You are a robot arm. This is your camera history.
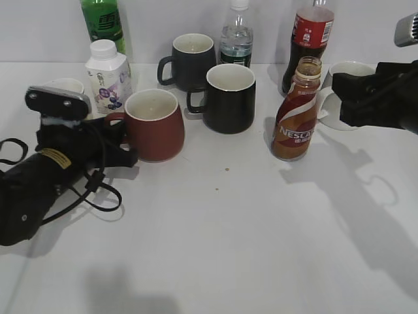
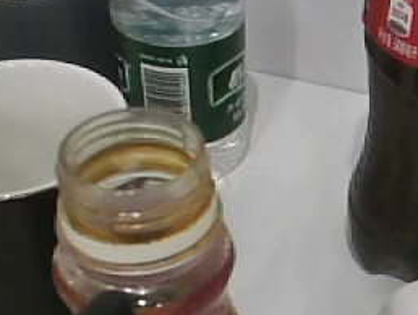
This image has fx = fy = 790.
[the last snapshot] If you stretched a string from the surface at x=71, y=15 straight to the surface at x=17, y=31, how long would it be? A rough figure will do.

Roughly 22 mm in a straight line.

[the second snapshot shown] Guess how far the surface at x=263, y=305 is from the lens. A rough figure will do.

That's 299 mm.

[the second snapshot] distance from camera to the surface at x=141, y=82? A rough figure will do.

It's 342 mm away.

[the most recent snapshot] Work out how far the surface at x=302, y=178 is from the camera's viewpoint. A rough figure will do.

About 363 mm.

